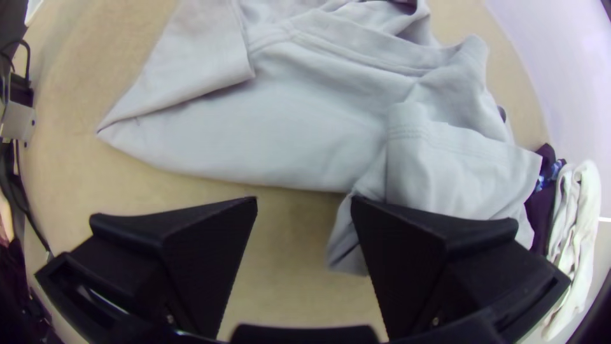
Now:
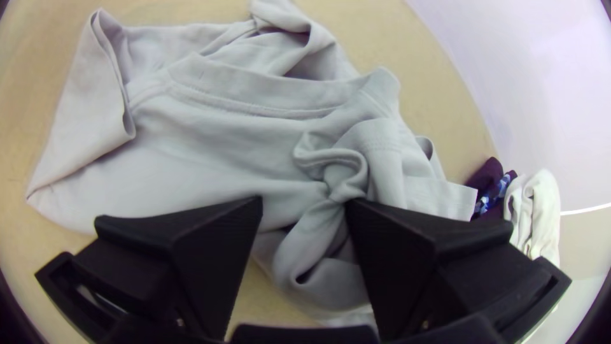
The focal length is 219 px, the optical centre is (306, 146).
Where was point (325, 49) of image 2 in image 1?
[423, 19]
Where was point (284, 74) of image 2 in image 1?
[396, 34]
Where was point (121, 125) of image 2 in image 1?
[246, 63]
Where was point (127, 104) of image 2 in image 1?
[248, 47]
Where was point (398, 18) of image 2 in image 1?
[466, 0]
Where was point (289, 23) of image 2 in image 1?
out of view
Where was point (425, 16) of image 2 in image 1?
out of view
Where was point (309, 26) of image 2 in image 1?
out of view
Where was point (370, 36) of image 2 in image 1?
[446, 14]
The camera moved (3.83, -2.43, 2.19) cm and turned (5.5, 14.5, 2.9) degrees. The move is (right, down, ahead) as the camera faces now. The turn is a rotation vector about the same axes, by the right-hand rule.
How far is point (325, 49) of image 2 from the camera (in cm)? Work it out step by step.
Same point in image 1: (423, 19)
Lens distortion: too large to triangulate
Depth ~ 13.6 cm
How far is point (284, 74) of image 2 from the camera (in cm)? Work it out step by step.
Same point in image 1: (396, 34)
Lens distortion: too large to triangulate
Depth ~ 13.2 cm
